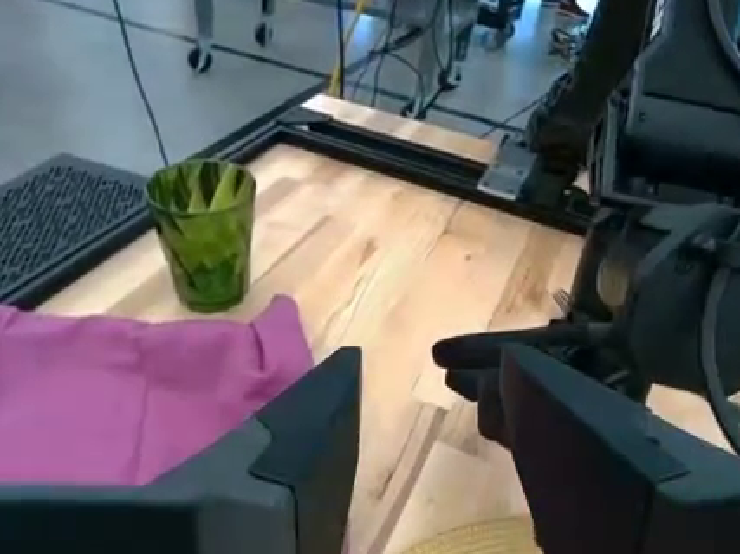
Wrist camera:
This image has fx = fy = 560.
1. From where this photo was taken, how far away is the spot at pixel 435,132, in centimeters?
84.7 cm
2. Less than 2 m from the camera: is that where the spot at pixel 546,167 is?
yes
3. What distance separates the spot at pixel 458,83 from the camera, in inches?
121.9 in
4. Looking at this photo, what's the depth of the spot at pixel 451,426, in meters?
0.436 m
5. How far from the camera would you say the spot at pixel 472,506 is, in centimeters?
38.4 cm
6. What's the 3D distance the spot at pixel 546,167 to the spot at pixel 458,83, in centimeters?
263.4 cm
